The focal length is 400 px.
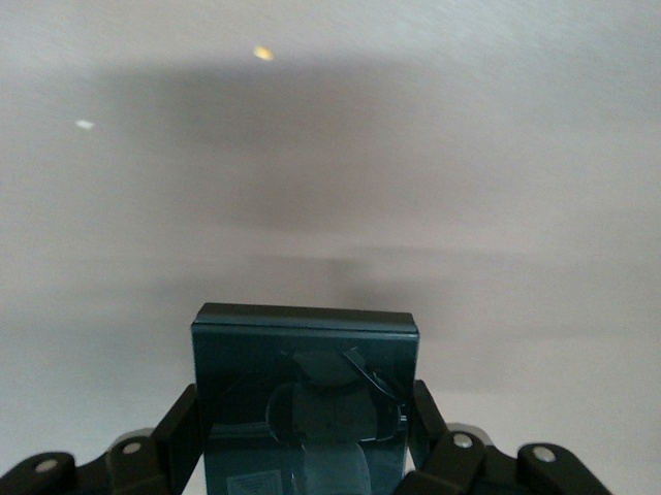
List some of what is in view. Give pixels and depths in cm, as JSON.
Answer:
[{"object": "phone", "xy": [306, 403], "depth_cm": 12.9}]

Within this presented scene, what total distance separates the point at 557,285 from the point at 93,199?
22.1cm

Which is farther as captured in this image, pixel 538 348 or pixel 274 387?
pixel 538 348

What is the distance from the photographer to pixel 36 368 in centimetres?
23.3

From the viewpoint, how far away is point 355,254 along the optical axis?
0.19m

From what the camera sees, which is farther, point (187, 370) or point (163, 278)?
point (187, 370)

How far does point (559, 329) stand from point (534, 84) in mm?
119

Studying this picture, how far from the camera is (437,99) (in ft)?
0.51

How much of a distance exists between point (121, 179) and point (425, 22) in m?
0.14

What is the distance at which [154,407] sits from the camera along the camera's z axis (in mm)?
241

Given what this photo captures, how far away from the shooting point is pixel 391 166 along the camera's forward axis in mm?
169

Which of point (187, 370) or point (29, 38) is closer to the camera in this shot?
point (29, 38)

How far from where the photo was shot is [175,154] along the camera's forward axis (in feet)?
0.57

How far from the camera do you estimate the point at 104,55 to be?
15.7 cm

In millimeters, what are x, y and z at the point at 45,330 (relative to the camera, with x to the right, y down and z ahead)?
(-160, 45, 220)

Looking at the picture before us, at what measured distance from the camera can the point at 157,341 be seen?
219 millimetres

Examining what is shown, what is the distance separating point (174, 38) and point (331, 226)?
0.321 feet

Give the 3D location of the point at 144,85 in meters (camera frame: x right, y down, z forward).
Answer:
(-0.077, -0.067, 0.161)
